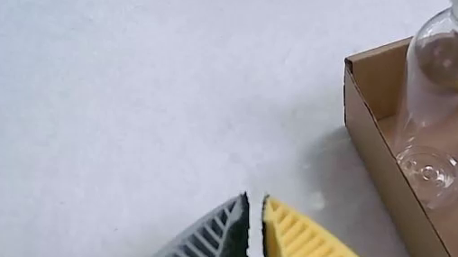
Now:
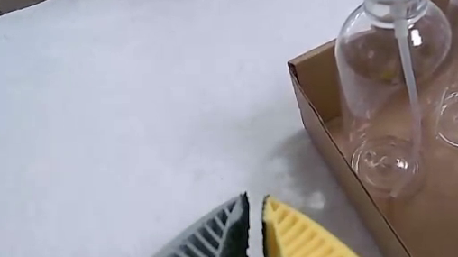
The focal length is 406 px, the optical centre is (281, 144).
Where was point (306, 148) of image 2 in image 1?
[345, 146]
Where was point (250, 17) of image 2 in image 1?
[298, 7]
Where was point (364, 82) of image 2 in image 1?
[432, 89]
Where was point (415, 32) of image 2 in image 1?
out of view
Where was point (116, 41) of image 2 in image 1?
[161, 12]
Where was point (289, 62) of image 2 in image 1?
[347, 59]
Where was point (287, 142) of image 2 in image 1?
[325, 138]
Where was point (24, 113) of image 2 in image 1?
[62, 71]
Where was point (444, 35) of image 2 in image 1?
out of view
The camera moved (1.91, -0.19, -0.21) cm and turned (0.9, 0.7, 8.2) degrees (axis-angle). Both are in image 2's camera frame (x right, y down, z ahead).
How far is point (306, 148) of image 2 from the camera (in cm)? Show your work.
Same point in image 1: (345, 146)
Lens distortion: small
With the camera's turn undone = (345, 146) rotated by (-0.9, -0.7, -8.2) degrees = (340, 144)
Shift in x = 340 - 306 = 34 px
Pixels from centre = 340 - 281 = 59 px
Depth = (focal length * move right - pixels from centre * move ahead) / shift = (406 * 1.91 - 59 * (-0.21)) / 34 = (775.46 - (-12.39)) / 34 = 787.85 / 34 = 23.2 cm
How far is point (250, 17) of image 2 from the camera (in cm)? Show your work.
Same point in image 1: (298, 7)
Lens distortion: small
With the camera's turn undone = (298, 7) rotated by (-0.9, -0.7, -8.2) degrees = (274, 13)
Shift in x = 274 - 250 = 24 px
Pixels from centre = 274 - 281 = -7 px
Depth = (focal length * move right - pixels from centre * move ahead) / shift = (406 * 1.91 - (-7) * (-0.21)) / 24 = (775.46 - 1.47) / 24 = 773.99 / 24 = 32.2 cm
